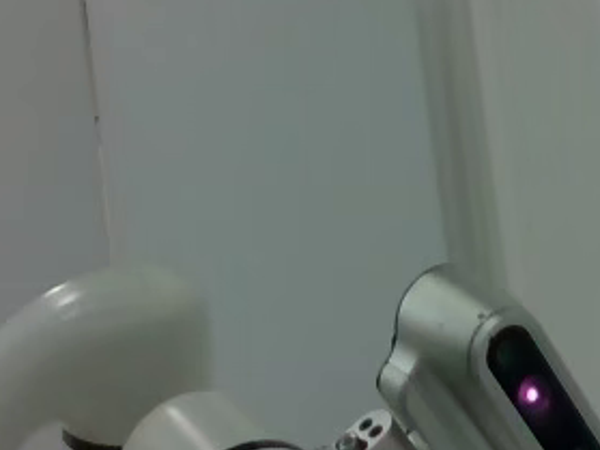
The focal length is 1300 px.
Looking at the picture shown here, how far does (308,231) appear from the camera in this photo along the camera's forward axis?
4.679 ft

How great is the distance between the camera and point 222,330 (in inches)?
55.58

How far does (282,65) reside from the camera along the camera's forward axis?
146.8 cm

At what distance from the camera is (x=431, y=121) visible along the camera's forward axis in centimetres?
145.1

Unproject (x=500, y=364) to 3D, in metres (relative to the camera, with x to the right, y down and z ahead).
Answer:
(0.061, 0.043, 0.391)

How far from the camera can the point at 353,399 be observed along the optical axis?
1381 mm

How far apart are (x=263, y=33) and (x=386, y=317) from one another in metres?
0.349

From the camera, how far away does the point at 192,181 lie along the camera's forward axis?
1.448 m

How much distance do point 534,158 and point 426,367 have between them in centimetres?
83.3

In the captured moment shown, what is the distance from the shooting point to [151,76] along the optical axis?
4.838 feet

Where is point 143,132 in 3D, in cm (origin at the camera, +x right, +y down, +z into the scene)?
(-17.1, -10.1, 146.2)

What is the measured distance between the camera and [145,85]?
147.3 cm

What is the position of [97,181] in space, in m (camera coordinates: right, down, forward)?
(-0.219, -0.046, 1.452)

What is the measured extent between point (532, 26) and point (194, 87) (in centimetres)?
42.6

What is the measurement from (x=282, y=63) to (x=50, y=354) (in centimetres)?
101.4

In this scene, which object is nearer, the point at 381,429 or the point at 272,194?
the point at 381,429

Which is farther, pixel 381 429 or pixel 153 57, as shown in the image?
pixel 153 57

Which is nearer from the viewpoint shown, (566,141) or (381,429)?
(381,429)

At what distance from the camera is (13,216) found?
1448 mm

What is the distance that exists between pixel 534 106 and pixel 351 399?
0.380 meters

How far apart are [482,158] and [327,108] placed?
18.5 centimetres
